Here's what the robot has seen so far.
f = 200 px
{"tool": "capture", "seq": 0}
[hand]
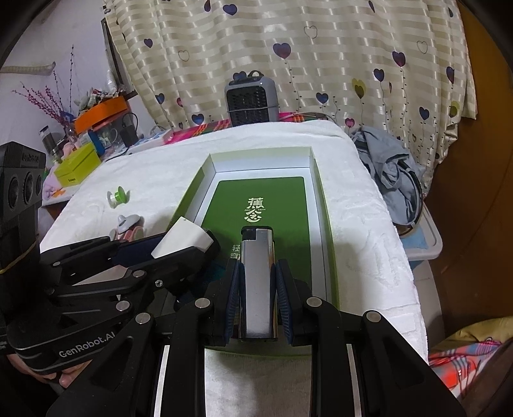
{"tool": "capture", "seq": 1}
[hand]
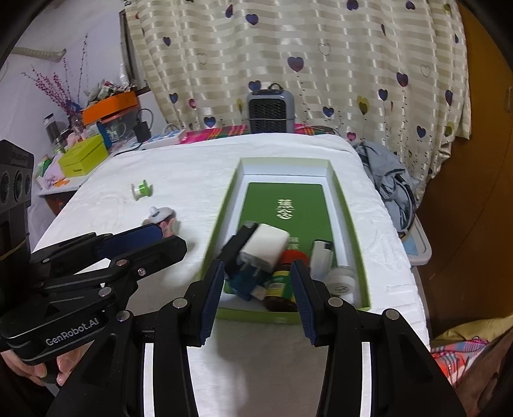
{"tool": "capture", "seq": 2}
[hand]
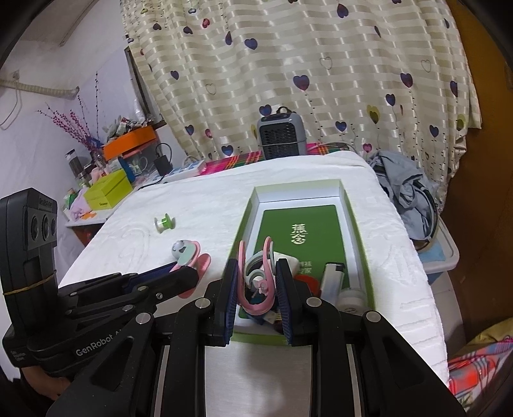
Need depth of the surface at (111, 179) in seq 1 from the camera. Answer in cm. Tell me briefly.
Its depth is about 40.8 cm.
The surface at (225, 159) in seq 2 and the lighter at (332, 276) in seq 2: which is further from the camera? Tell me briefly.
the surface at (225, 159) in seq 2
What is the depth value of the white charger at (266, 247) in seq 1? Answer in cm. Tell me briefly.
17.8 cm, roughly.
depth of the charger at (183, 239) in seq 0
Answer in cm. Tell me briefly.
It's 13.4 cm away.
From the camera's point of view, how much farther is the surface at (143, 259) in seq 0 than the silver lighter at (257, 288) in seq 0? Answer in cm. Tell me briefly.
The surface at (143, 259) in seq 0 sits 2.2 cm further back.
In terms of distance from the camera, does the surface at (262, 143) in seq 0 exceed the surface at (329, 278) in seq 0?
Yes.
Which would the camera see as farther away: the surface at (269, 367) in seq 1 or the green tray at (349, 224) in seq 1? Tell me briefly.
I think the green tray at (349, 224) in seq 1.
